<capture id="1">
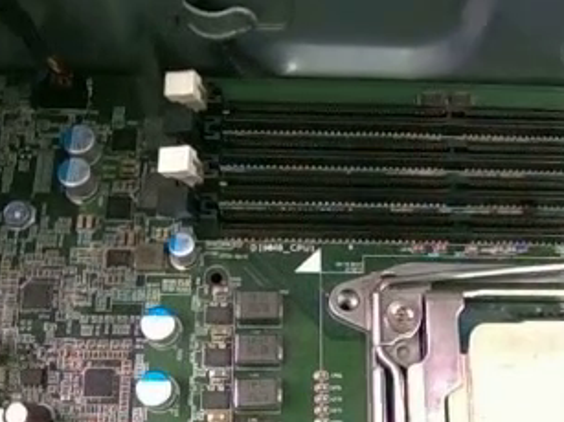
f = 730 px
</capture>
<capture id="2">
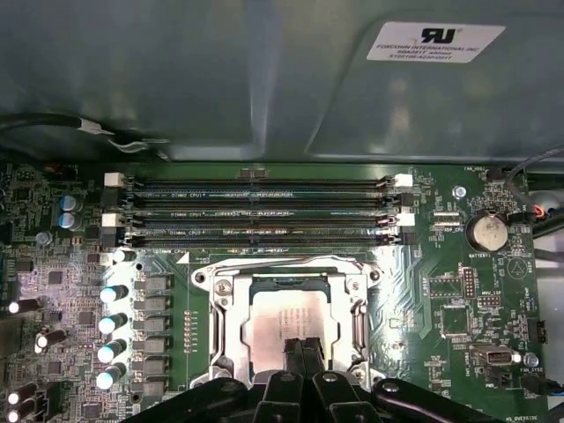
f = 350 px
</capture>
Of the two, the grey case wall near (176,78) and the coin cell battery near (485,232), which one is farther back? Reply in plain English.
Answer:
Probably the coin cell battery.
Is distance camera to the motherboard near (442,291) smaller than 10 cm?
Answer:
No
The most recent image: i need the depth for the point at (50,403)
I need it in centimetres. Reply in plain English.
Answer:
That's 17 cm.
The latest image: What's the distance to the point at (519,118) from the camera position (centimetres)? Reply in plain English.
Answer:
About 14 cm.
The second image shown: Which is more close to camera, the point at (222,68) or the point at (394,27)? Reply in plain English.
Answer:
Going with the point at (394,27).
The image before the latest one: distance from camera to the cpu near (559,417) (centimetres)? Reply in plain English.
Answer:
Its depth is about 16 cm.
